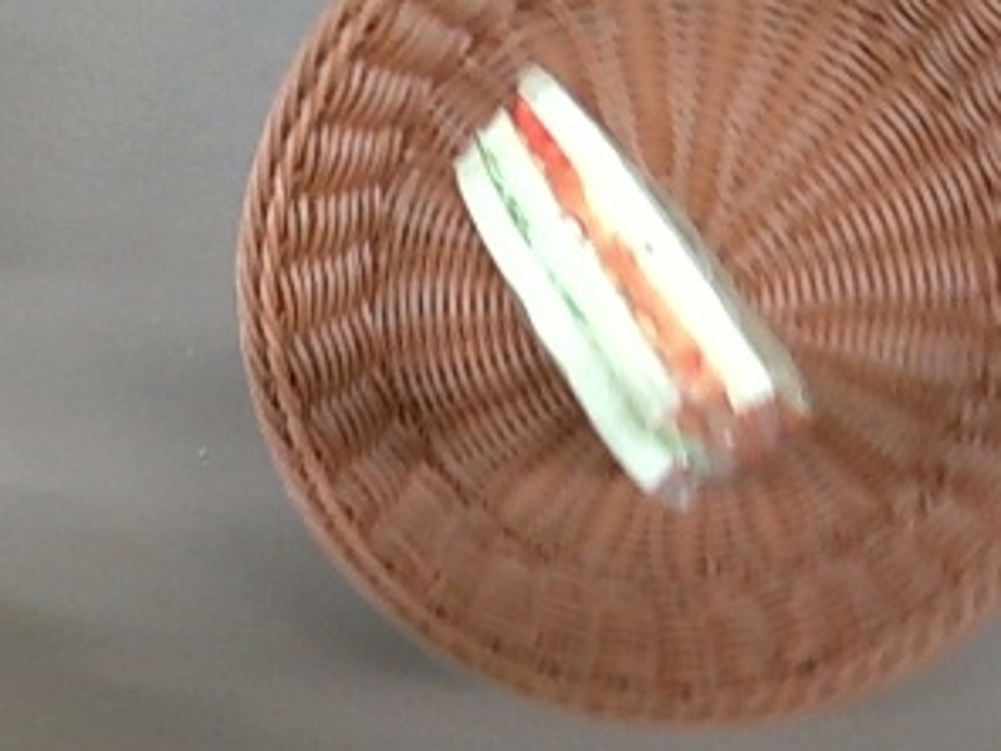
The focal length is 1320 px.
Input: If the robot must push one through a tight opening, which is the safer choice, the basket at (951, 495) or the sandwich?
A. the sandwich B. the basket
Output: A.
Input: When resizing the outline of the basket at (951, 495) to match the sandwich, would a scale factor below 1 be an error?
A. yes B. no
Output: B.
